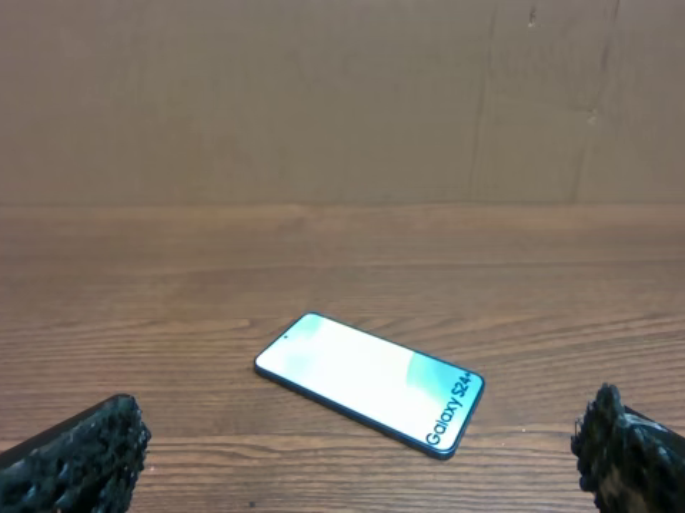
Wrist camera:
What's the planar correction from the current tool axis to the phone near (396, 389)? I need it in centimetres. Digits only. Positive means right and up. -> +1.8, -15.1
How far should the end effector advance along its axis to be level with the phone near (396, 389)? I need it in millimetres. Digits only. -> 177
